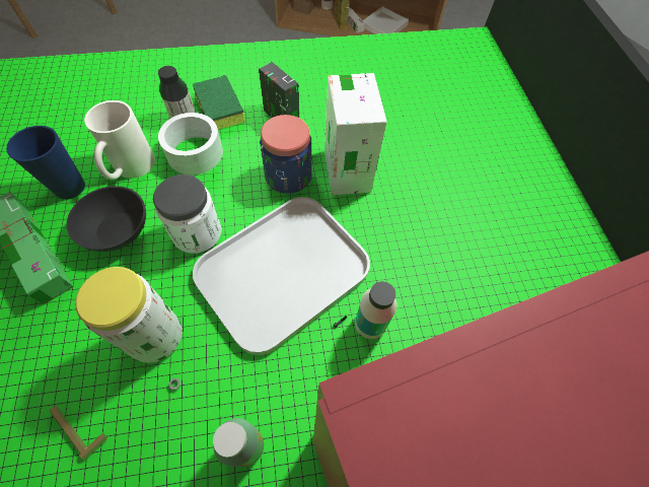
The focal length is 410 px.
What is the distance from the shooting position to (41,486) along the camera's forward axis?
0.457 metres

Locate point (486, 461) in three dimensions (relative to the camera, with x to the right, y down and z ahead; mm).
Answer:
(77, 104, 194)

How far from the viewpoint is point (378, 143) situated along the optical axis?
1.879ft

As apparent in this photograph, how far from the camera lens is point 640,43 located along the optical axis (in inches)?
79.76

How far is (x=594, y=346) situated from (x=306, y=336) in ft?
1.238

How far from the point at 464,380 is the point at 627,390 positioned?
0.085 m

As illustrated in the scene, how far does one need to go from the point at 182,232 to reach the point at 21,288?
0.812 ft

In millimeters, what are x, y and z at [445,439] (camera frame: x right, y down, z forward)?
(59, 96, 198)

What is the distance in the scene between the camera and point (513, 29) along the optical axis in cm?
81.8

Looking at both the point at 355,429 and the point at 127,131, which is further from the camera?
the point at 127,131

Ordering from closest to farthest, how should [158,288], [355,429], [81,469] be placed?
[355,429], [81,469], [158,288]

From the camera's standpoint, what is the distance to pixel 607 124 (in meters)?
0.618

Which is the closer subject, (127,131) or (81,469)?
(81,469)

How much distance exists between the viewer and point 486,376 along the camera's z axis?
0.214 metres

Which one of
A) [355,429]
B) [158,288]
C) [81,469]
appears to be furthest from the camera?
[158,288]

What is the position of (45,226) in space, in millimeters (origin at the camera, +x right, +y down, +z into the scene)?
(-429, -26, 622)

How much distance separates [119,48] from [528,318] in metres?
2.193

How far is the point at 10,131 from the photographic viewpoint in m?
0.714

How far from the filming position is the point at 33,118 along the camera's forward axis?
731 millimetres

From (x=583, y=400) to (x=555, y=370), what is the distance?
0.72 inches

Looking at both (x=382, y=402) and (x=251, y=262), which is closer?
(x=382, y=402)

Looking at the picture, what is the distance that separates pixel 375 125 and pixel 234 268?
0.931 feet

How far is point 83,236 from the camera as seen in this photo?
59.6 cm
